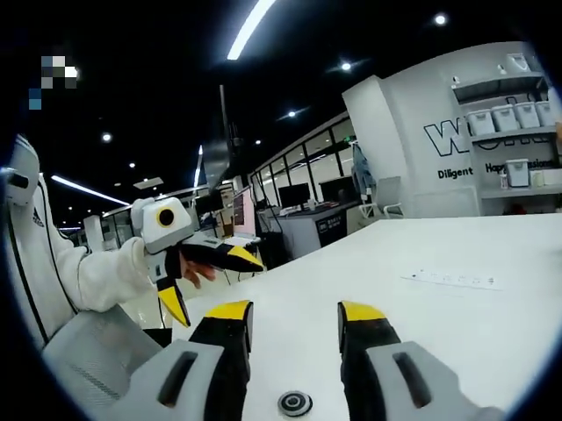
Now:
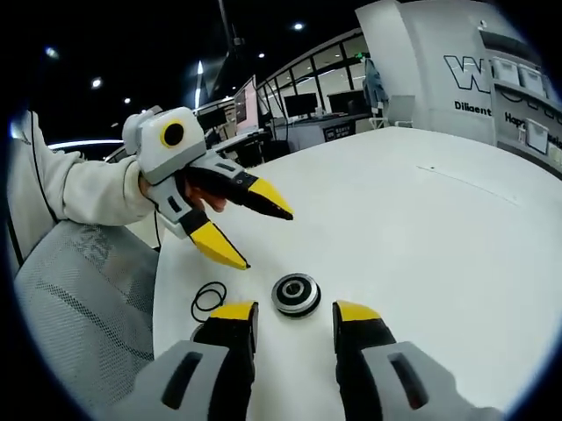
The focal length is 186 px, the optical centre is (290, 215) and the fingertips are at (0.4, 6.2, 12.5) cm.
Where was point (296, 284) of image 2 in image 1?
[294, 398]
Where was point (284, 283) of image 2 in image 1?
[286, 397]
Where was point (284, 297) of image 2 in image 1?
[286, 406]
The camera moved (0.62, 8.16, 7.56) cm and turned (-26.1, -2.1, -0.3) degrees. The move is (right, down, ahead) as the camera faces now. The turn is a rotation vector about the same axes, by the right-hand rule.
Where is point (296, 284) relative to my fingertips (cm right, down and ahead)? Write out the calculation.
Same point in image 1: (294, 398)
Lens distortion: too large to triangulate
Estimated depth ≈ 15.6 cm
Right of the camera ≈ 0.5 cm
Down from the camera ≈ 6.1 cm
From the fingertips = (right, down, depth) - fingertips = (0.5, 6.1, 15.6) - (0.4, 6.2, 12.5) = (0.1, -0.1, 3.1) cm
Is that point where the fingertips would close? no
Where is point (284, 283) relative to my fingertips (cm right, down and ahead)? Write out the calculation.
Same point in image 1: (286, 397)
Lens distortion: too large to triangulate
Estimated depth ≈ 16.0 cm
Right of the camera ≈ -0.5 cm
Down from the camera ≈ 6.2 cm
From the fingertips = (right, down, depth) - fingertips = (-0.5, 6.2, 16.0) - (0.4, 6.2, 12.5) = (-0.9, 0.0, 3.5) cm
Is that point where the fingertips would close? no
